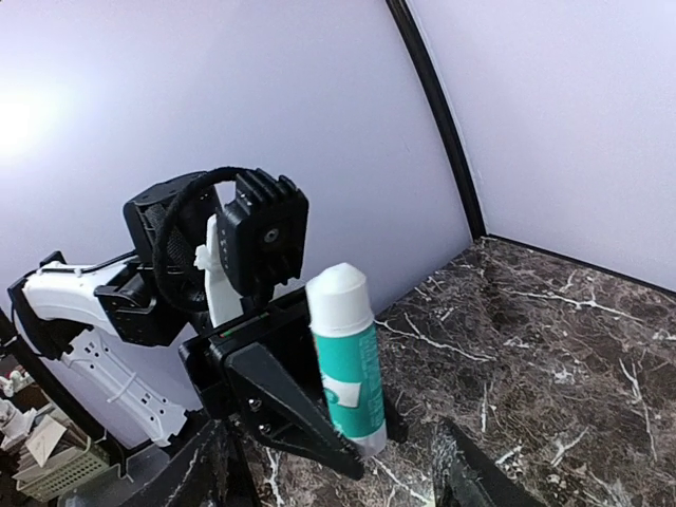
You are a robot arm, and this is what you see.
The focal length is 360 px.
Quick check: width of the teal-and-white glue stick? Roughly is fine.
0.02 metres.

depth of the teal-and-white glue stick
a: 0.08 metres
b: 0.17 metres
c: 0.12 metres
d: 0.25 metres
c

